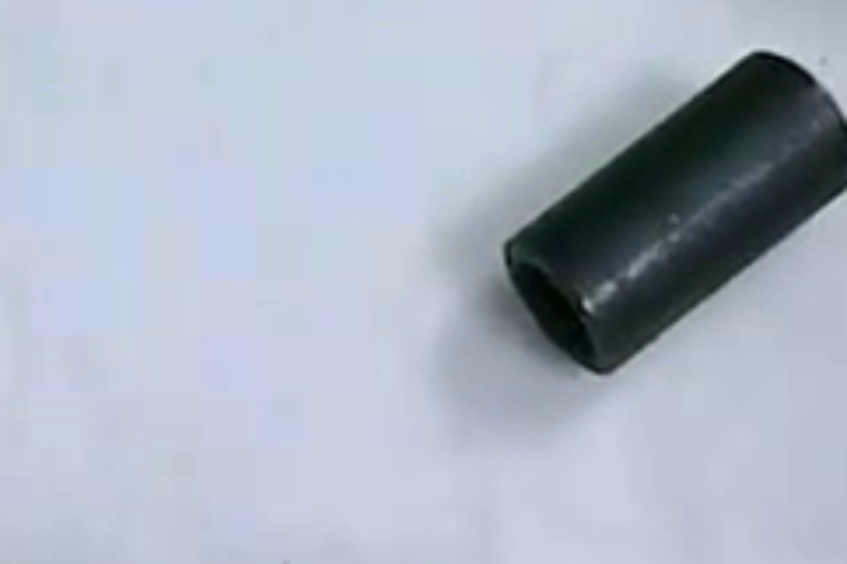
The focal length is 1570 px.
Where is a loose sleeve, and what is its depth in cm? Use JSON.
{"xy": [673, 211], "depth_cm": 16.3}
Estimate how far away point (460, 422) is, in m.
0.176
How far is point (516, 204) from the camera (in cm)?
18.4
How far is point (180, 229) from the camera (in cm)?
18.7
